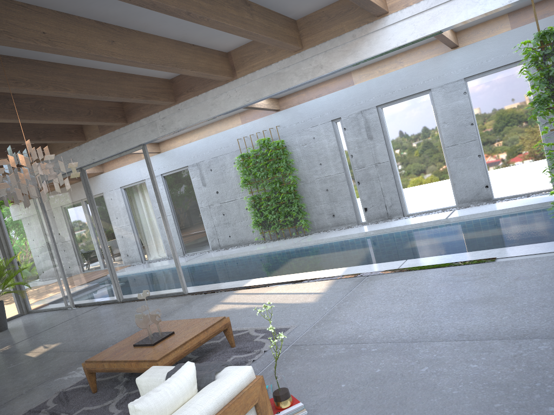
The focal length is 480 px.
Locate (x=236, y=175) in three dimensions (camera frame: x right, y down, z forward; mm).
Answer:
(-1055, -842, 12553)

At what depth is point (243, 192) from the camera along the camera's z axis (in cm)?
1254

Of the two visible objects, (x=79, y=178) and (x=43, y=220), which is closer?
(x=79, y=178)

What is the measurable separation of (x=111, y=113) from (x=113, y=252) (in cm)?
282

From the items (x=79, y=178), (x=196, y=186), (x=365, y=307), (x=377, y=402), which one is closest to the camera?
(x=377, y=402)

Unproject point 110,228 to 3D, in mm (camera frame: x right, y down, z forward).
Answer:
(-3211, 411, 9230)

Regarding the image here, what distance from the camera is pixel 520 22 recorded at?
343 inches

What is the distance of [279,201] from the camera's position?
11.7 m

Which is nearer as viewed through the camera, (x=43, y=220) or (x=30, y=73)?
(x=30, y=73)

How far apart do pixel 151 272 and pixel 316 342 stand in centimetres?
506

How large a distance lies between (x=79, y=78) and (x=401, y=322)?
16.0ft

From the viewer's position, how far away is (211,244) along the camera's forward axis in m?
13.5

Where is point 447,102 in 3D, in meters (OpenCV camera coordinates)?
(3.38, -2.08, 9.53)

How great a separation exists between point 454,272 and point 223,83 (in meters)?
4.09

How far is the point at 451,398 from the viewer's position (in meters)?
3.04

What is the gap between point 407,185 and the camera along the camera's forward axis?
34.0 ft

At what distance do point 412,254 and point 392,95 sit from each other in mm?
4142

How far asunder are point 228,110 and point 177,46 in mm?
1335

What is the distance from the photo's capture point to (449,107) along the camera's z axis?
31.2ft

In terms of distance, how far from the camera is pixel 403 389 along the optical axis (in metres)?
3.30

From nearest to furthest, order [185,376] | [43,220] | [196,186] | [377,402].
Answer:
[185,376] < [377,402] < [43,220] < [196,186]

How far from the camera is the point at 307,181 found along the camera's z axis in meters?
11.5

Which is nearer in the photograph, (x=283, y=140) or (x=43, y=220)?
(x=43, y=220)
